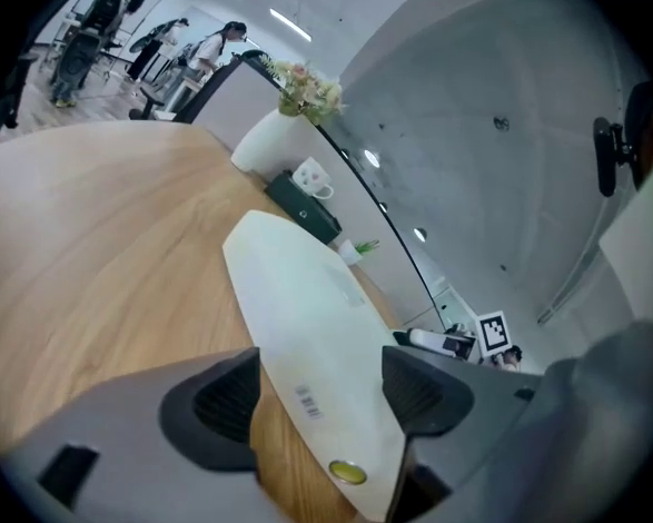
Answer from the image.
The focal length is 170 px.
[request] I'd like the distance from the camera to the surface at x=287, y=159.
(a) 23.3 centimetres (b) 11.4 centimetres (c) 47.6 centimetres
[reply] c
[request] Which one is farther, camera-wise: the surface at x=320, y=315 or the surface at x=404, y=166?
(a) the surface at x=320, y=315 (b) the surface at x=404, y=166
[reply] b
[request] Estimate the distance between the camera and the surface at x=426, y=134.
(a) 281.7 centimetres (b) 130.2 centimetres
[reply] a
[request] Report the point-to-point distance between the surface at x=426, y=134 and the surface at x=166, y=234.
(a) 445.7 centimetres (b) 234.2 centimetres
[reply] a
[request] What is the distance between the camera and the surface at x=184, y=187?
(a) 58.2 centimetres (b) 31.6 centimetres (c) 17.2 centimetres (d) 9.4 centimetres
[reply] c
